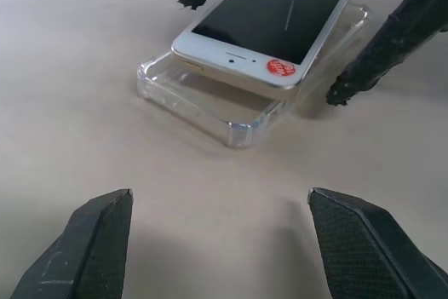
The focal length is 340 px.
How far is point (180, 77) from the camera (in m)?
0.151
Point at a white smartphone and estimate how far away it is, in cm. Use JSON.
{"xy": [256, 42], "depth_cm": 13.7}
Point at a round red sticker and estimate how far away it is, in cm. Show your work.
Location: (281, 69)
Endpoints: (267, 64), (295, 73)
Size in the image = sqrt((295 - 267)**2 + (73 - 64)**2) = 29 px
True size ~ 1.1 cm
Depth = focal length * true size / size in the image = 340 * 1.1 / 29 = 12.9 cm
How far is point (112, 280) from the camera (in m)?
0.082
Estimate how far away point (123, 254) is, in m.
0.091
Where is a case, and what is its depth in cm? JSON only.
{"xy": [232, 114], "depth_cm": 13.6}
